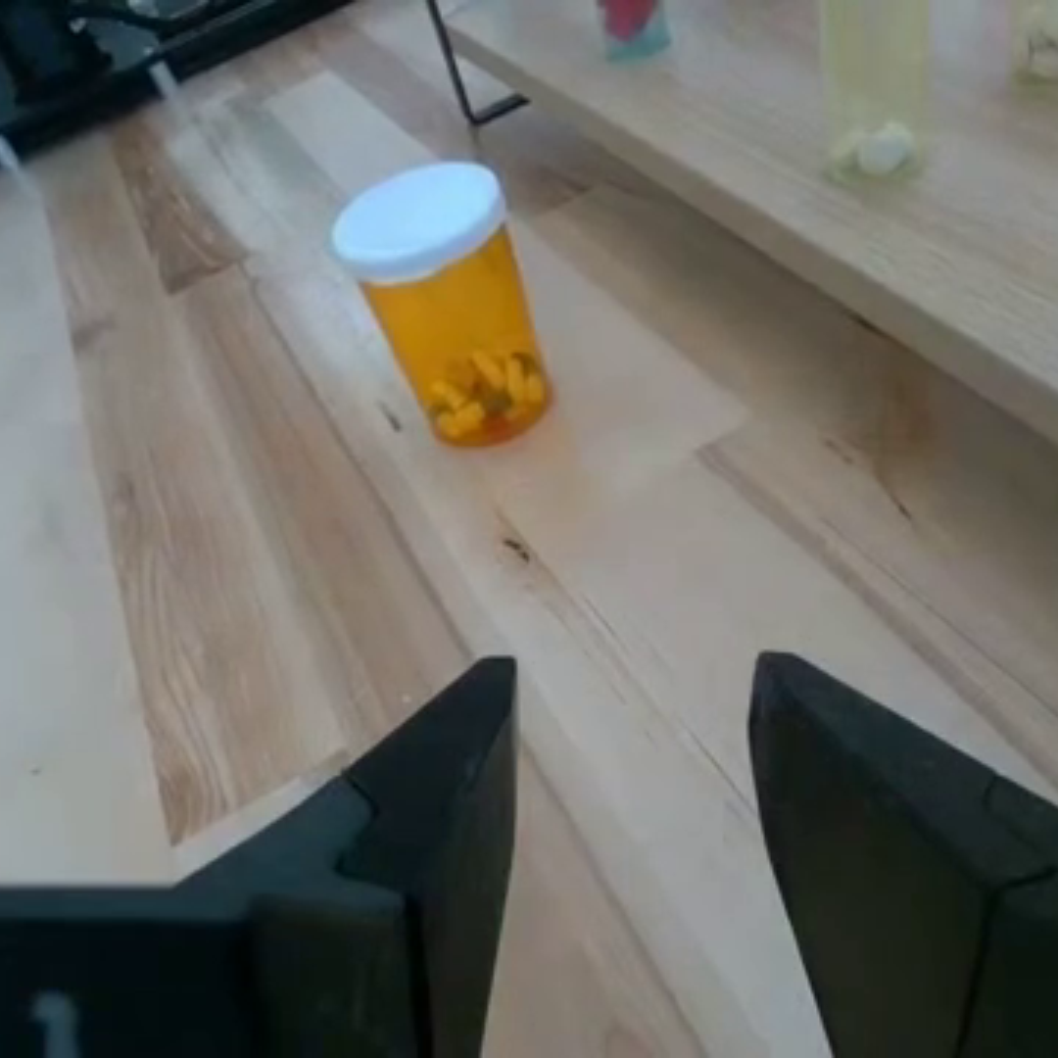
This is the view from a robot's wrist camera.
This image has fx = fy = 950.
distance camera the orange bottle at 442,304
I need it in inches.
approx. 9.6 inches
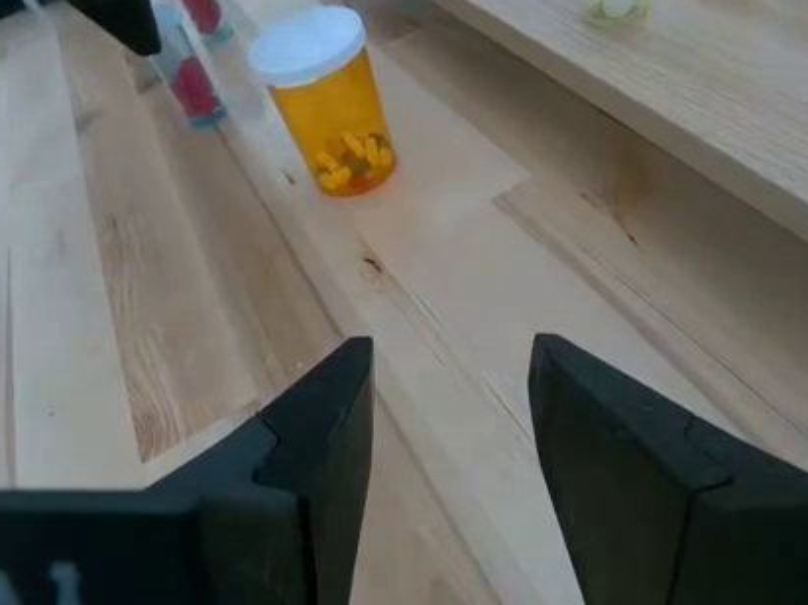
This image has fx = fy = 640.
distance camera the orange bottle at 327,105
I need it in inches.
approx. 9.7 inches
